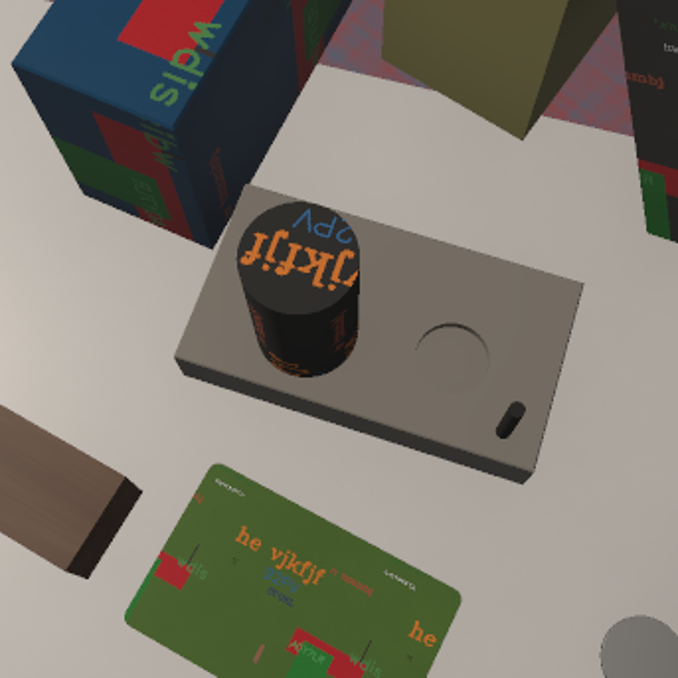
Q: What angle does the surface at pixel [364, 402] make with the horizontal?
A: 0°
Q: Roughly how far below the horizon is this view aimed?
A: 71°
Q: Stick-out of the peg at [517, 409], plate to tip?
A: 25mm
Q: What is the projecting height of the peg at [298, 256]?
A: 53mm
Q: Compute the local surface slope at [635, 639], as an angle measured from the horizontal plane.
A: 0°
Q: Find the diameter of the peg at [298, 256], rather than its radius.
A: 31mm
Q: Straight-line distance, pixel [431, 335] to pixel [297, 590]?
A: 86mm
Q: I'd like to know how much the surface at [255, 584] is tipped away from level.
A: 0°
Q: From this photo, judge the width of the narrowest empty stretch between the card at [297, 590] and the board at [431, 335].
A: 23mm
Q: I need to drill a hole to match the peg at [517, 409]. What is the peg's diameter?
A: 5mm
